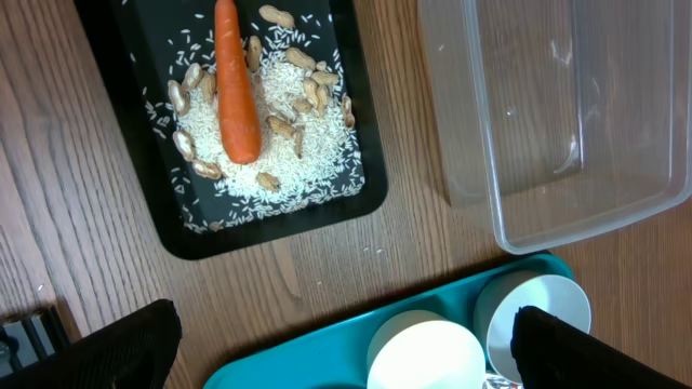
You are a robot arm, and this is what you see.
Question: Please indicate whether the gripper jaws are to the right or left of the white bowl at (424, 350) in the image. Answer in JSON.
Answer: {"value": "left"}

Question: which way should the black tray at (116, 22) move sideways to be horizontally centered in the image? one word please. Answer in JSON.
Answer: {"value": "right"}

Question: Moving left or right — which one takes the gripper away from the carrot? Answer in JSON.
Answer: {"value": "right"}

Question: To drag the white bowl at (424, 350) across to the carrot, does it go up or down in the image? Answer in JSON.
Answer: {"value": "up"}

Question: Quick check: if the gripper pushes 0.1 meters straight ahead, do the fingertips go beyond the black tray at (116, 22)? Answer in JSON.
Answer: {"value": false}

